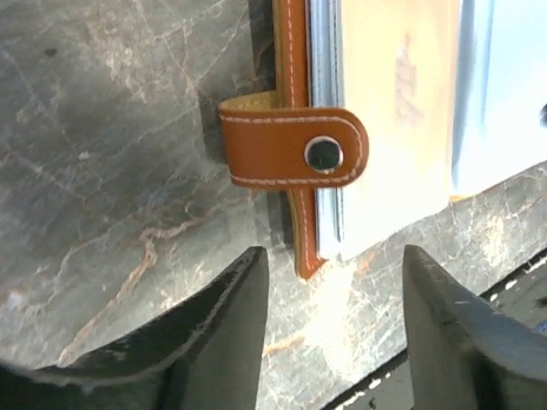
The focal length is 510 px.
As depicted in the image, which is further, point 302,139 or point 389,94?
point 389,94

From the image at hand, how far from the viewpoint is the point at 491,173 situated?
0.208m

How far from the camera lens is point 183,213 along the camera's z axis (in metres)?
0.148

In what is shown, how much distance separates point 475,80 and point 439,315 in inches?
4.69

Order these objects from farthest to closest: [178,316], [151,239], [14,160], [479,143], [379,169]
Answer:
[479,143] > [379,169] > [151,239] > [14,160] > [178,316]

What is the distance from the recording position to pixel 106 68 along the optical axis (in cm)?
12.3

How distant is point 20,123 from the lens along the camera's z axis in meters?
0.118

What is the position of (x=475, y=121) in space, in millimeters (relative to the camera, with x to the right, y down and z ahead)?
(79, -33, 190)

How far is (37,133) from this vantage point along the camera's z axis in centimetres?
12.0

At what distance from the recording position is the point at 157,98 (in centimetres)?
13.2

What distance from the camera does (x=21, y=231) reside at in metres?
0.127

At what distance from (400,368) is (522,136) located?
0.409ft

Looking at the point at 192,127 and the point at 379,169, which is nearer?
the point at 192,127

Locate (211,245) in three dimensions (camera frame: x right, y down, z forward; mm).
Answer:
(-18, 12, 157)

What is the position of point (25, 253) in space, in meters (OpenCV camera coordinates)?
(-0.058, 0.011, 0.129)

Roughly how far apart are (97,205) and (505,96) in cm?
15.6

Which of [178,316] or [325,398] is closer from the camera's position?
[178,316]

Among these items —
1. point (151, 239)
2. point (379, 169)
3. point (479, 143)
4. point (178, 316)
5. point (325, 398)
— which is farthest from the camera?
point (325, 398)

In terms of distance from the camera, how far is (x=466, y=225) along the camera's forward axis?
0.233 metres

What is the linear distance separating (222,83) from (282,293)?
0.079 m

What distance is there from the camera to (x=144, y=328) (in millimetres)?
93

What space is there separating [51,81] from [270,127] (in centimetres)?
5.0

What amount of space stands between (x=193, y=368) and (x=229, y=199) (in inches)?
3.28
